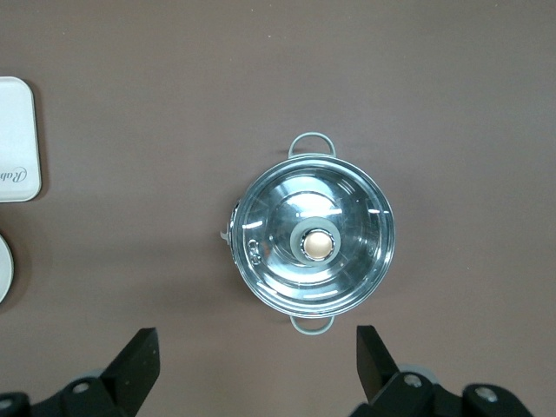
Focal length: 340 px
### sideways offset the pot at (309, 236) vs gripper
About 53 mm right.

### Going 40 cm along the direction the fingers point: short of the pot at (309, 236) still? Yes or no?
No.

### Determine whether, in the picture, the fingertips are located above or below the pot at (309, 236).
In the picture, the fingertips are below the pot at (309, 236).

